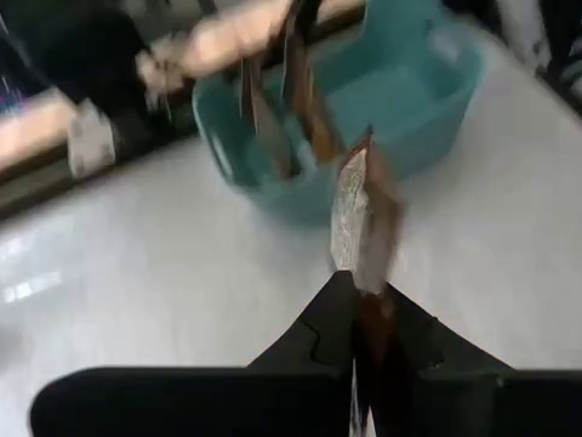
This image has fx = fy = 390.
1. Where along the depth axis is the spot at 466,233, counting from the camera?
29.2 cm.
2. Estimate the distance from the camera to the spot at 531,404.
3.3 cm.
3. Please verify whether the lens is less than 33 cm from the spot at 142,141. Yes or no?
No.
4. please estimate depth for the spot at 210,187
38.7 cm.
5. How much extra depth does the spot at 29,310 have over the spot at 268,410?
34.2 cm.
